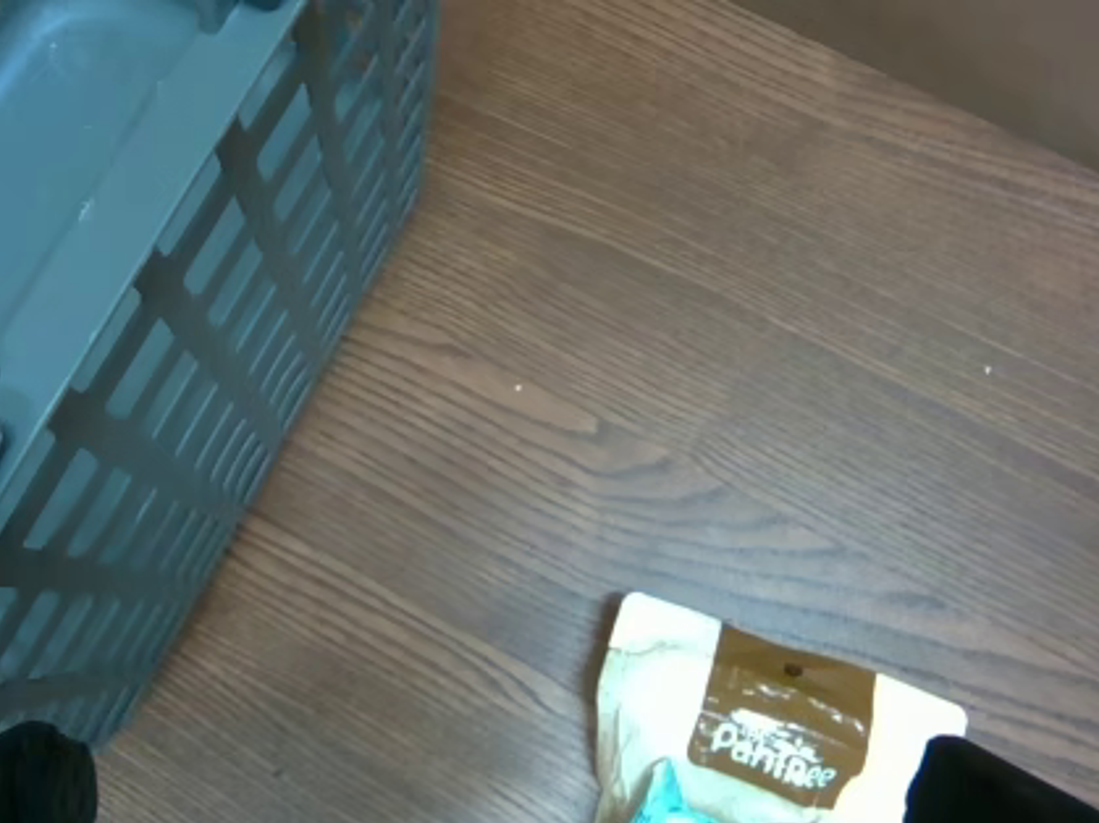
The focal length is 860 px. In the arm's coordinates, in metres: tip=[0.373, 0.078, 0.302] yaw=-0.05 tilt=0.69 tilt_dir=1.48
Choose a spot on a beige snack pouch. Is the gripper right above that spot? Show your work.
Beige snack pouch: at (782, 735)
Where the gripper would land: (464, 697)
Offset right in the picture ≈ 0.133 m
Offset up in the picture ≈ -0.013 m
Picture right, in the arm's axes = (cos(yaw), sin(yaw)) = (cos(-0.05), sin(-0.05)) = (0.999, -0.050)
Picture up, in the arm's axes = (-sin(yaw), cos(yaw)) = (0.050, 0.999)
Move = offset right × picture right + offset up × picture up = 0.133 × (0.999, -0.050) + (-0.013) × (0.050, 0.999) = (0.132, -0.020) m
Target = tip + move = (0.373, 0.078) + (0.132, -0.020) = (0.505, 0.058) m
Distance to move = √(0.132² + (-0.020)²) = 0.134 m
Lined up (within 0.02 m)? 0.134 ≥ 0.02, so no
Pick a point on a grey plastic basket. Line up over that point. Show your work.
Grey plastic basket: at (30, 210)
Where the gripper would land: (464, 697)
Offset right in the picture ≈ -0.223 m
Offset up in the picture ≈ 0.236 m
Picture right, in the arm's axes = (cos(yaw), sin(yaw)) = (cos(-0.05), sin(-0.05)) = (0.999, -0.050)
Picture up, in the arm's axes = (-sin(yaw), cos(yaw)) = (0.050, 0.999)
Move = offset right × picture right + offset up × picture up = -0.223 × (0.999, -0.050) + 0.236 × (0.050, 0.999) = (-0.211, 0.247) m
Target = tip + move = (0.373, 0.078) + (-0.211, 0.247) = (0.162, 0.325) m
Distance to move = √((-0.211)² + 0.247²) = 0.325 m
Lined up before moving (within 0.02 m)? 0.325 ≥ 0.02, so no
